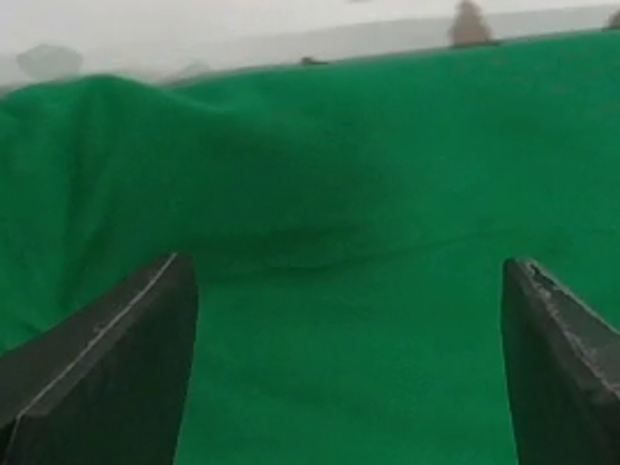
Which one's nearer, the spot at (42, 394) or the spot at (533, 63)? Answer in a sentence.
That would be the spot at (42, 394).
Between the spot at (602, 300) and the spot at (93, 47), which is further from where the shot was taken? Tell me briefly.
The spot at (602, 300), by depth.
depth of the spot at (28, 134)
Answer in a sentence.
It's 16.6 cm away.
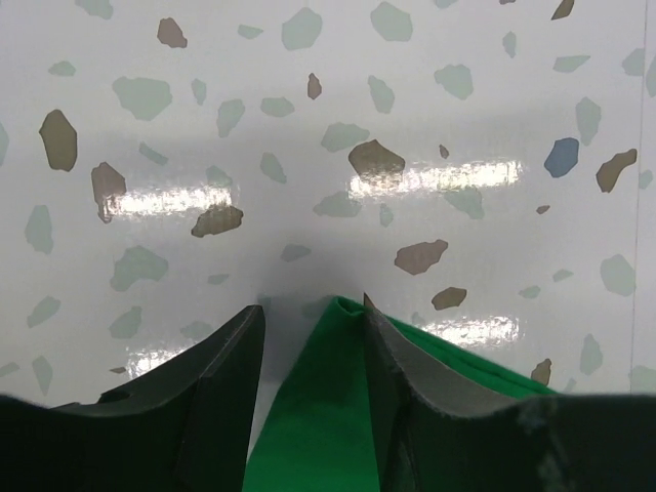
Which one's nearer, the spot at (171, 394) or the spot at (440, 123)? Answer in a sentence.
That would be the spot at (171, 394).
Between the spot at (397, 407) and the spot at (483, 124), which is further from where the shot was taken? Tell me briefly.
The spot at (483, 124), by depth.
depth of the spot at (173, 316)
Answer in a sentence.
It's 14.9 cm away.
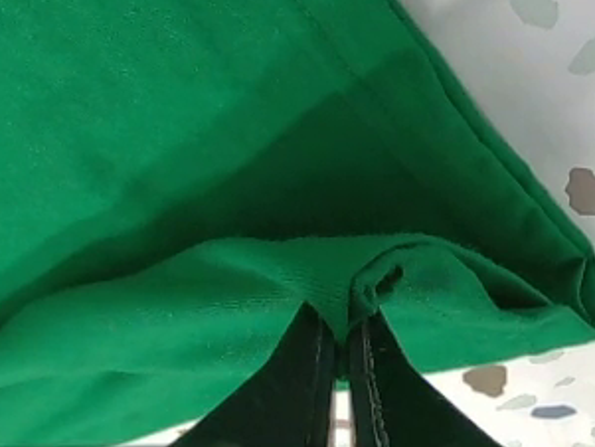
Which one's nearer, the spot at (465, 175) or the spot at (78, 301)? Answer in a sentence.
That would be the spot at (465, 175).
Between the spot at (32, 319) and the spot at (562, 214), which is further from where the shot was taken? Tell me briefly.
The spot at (32, 319), by depth.
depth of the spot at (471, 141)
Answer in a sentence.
It's 15.9 cm away.
